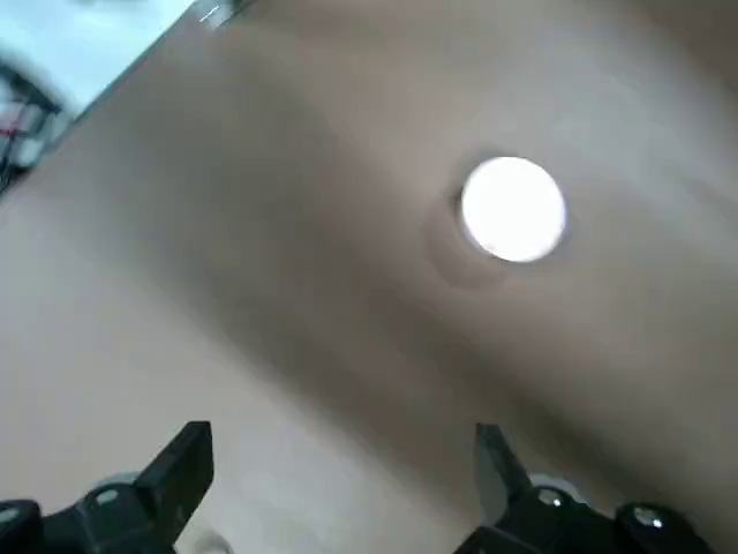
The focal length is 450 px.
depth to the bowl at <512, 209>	0.529 m
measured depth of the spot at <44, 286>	0.450 m
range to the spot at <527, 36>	0.571 m
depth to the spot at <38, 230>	0.454 m
